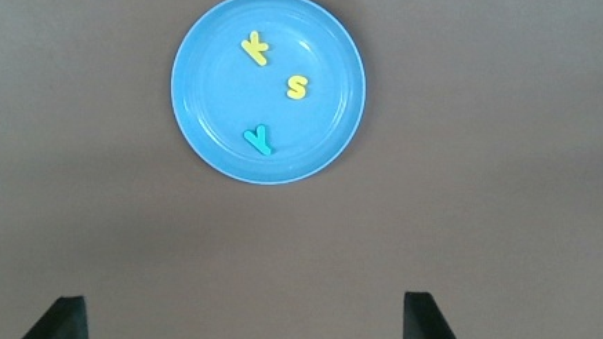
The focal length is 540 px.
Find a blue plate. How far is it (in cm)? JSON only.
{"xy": [269, 116], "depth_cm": 56.5}
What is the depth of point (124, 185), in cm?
58.2
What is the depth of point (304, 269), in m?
0.588
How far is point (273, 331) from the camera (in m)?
0.597
